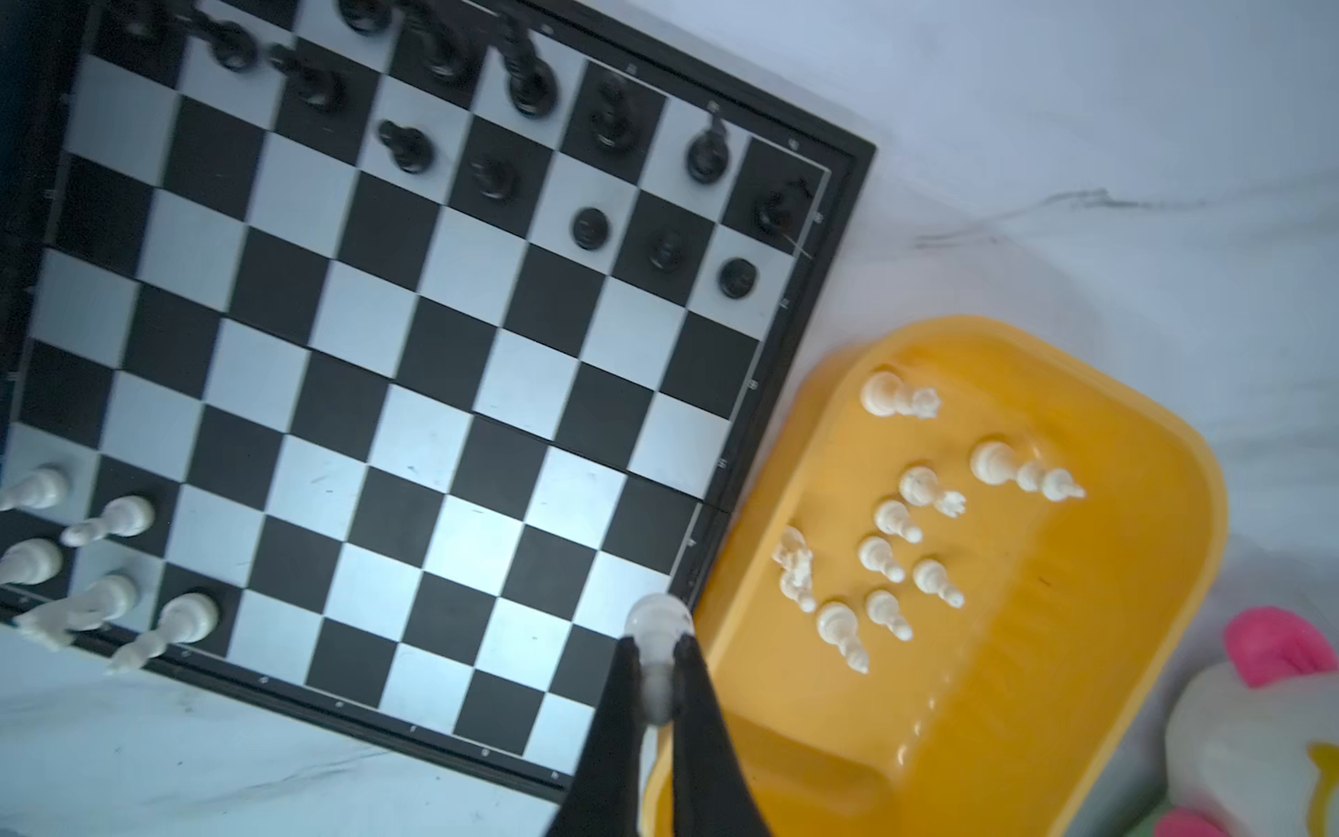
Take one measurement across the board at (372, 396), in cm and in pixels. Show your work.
Actual span ≈ 28.8 cm
Opposite edges: (267, 706), (491, 47)
Apparent span = √((491 - 267)² + (706 - 47)²) = 696 px
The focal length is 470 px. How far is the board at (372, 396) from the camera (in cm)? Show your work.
Depth = focal length · actual span / apparent span = 470 · 28.8 / 696 = 19.4 cm
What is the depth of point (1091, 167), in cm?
21.9
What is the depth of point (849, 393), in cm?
16.1
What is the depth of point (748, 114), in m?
0.19
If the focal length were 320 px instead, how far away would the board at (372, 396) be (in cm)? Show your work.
Depth = focal length · actual span / apparent span = 320 · 28.8 / 696 = 13.2 cm
